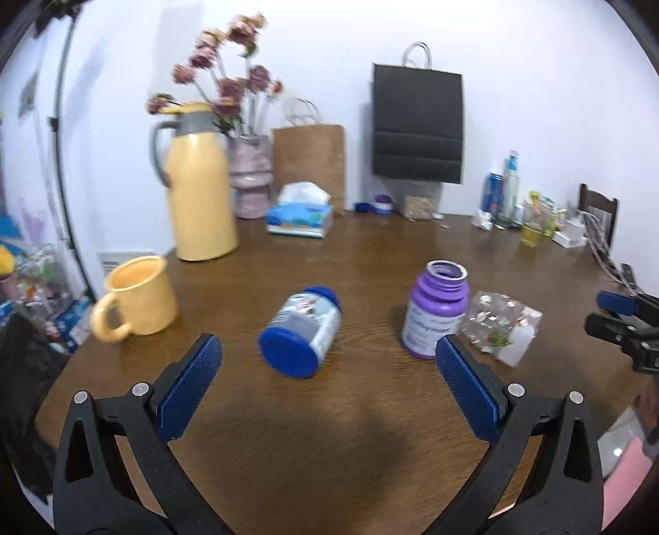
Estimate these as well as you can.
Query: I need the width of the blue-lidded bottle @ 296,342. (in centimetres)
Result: 6.0 centimetres
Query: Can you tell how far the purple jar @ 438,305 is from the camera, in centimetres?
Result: 22.7 centimetres
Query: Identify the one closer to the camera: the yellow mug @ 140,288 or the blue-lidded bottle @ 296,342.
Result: the blue-lidded bottle
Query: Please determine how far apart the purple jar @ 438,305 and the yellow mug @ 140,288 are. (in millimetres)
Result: 335 millimetres
